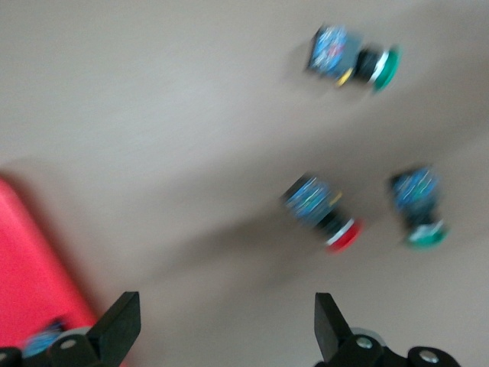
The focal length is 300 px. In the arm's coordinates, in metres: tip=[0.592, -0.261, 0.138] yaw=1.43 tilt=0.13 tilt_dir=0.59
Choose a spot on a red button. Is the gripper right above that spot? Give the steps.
Red button: at (321, 210)
Spot straight below the gripper: (224, 221)
Offset right in the image ≈ 0.092 m
Offset up in the image ≈ 0.015 m
Image right, in the arm's axes = (cos(yaw), sin(yaw)) = (cos(1.43), sin(1.43)) = (0.140, 0.990)
Image up, in the arm's axes = (-sin(yaw), cos(yaw)) = (-0.990, 0.140)
Move = offset right · image right + offset up · image up = 0.092 · (0.140, 0.990) + 0.015 · (-0.990, 0.140) = (-0.002, 0.093) m
Target = tip + move = (0.592, -0.261) + (-0.002, 0.093) = (0.590, -0.168) m
Length of the move = √((-0.002)² + 0.093²) = 0.093 m
Lined up (within 0.02 m)? 0.093 ≥ 0.02, so no
